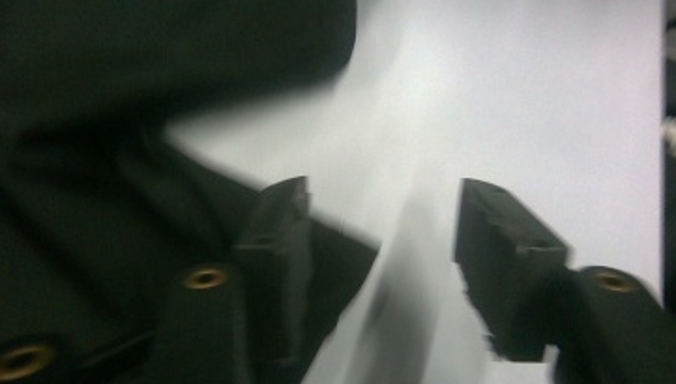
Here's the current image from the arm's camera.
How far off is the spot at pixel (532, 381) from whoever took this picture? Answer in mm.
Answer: The distance from the camera to the spot at pixel (532, 381) is 116 mm.
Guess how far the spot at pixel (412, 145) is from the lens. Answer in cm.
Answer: The spot at pixel (412, 145) has a depth from the camera of 15.4 cm.
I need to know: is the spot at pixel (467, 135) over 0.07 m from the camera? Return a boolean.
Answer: true
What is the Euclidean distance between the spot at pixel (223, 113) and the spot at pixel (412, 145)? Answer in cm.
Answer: The distance separating the spot at pixel (223, 113) and the spot at pixel (412, 145) is roughly 7.2 cm.
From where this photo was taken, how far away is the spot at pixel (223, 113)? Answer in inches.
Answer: The camera sees the spot at pixel (223, 113) at a depth of 6.1 in.
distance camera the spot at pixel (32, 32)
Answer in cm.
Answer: The spot at pixel (32, 32) has a depth from the camera of 16.5 cm.
